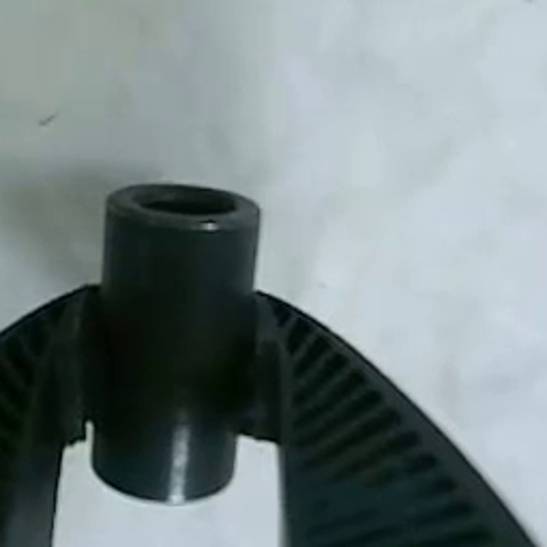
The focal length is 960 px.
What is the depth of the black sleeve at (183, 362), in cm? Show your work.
Physical span ≈ 4.1 cm
Opposite edges: (183, 185), (183, 503)
Span in the image = 503 - 185 = 318 px
Depth = focal length · physical span / span in the image = 960 · 4.1 / 318 = 12.4 cm
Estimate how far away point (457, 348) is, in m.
0.15
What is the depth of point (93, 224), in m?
0.14
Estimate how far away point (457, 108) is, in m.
0.13
